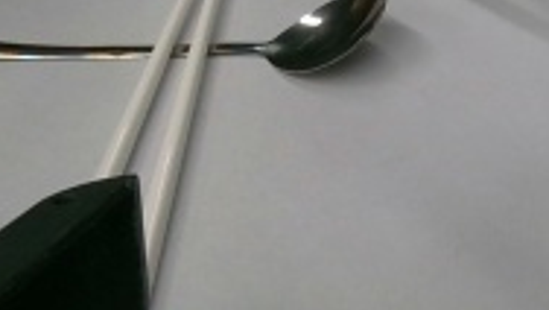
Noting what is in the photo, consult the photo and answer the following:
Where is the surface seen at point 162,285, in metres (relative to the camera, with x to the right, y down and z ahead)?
(-0.029, 0.035, 0.180)

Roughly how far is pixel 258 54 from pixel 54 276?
0.17 m

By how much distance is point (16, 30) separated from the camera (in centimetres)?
29.8

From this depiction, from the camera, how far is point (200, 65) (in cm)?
24.1

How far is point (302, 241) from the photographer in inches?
6.94

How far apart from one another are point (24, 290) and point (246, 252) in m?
0.11

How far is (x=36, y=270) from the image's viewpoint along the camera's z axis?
0.232 feet

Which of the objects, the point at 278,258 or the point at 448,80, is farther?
the point at 448,80

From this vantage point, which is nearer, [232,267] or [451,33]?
[232,267]

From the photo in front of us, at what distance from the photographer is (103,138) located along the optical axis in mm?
231

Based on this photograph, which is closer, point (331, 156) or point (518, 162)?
point (518, 162)

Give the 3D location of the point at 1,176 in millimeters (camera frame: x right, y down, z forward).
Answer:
(-90, 7, 231)

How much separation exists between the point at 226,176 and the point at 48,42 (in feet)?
0.42

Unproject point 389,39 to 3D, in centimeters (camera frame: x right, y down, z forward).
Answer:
(4.2, -4.2, 22.8)

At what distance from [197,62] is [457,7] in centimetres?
9.9

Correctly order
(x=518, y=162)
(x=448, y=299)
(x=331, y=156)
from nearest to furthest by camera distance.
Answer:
(x=448, y=299) → (x=518, y=162) → (x=331, y=156)

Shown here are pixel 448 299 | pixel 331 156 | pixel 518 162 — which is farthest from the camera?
pixel 331 156

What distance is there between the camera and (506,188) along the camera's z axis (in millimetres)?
169

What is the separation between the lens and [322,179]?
0.19 meters

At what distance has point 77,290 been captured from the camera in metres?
0.08

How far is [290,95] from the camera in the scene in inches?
8.68

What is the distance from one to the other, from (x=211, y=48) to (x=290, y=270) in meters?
0.11

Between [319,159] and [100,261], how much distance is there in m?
0.12
